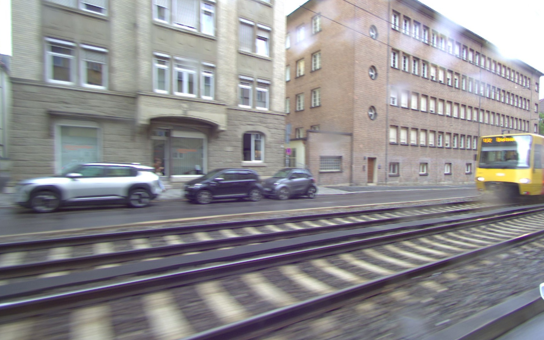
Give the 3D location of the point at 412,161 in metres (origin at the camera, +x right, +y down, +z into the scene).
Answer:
(14.09, -0.81, 28.68)

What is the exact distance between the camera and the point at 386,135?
85.7 ft

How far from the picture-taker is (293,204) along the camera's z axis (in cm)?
1181

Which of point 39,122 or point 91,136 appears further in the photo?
point 91,136

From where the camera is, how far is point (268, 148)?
1920 centimetres

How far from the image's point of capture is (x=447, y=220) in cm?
885

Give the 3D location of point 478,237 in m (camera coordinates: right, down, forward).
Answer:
(5.08, 1.58, 7.02)

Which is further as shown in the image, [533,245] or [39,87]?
[39,87]

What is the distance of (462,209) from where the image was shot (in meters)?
11.3

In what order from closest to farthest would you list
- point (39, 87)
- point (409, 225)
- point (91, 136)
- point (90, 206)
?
point (409, 225) → point (90, 206) → point (39, 87) → point (91, 136)

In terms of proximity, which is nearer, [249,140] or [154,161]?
[154,161]

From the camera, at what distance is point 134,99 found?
14.6 metres

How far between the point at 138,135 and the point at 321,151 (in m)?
12.8

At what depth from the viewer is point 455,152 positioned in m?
33.5

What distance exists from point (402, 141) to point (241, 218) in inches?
967

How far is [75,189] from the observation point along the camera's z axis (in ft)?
30.9

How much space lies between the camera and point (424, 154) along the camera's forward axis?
29.8 meters

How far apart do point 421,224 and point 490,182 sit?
1015 cm

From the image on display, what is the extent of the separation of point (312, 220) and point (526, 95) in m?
56.7

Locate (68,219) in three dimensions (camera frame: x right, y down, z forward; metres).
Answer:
(-6.50, 1.51, 9.27)

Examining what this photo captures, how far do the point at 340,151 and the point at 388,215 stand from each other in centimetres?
1342

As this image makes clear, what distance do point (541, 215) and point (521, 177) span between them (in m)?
4.78

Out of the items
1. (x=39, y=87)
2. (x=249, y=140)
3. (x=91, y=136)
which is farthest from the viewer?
(x=249, y=140)
